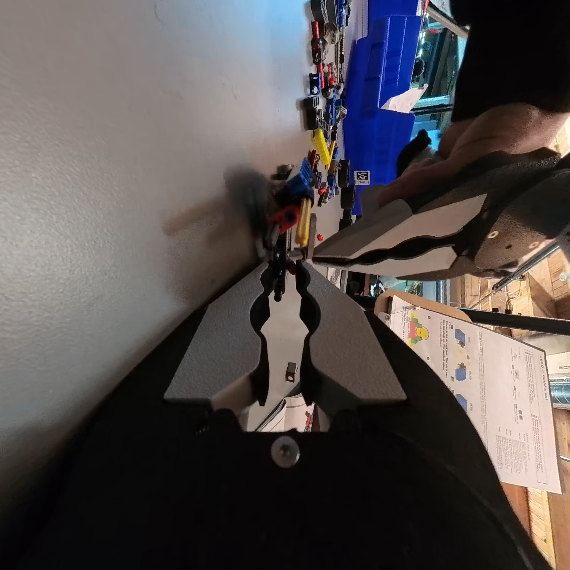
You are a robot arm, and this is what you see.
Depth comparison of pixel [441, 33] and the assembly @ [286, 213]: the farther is pixel [441, 33].
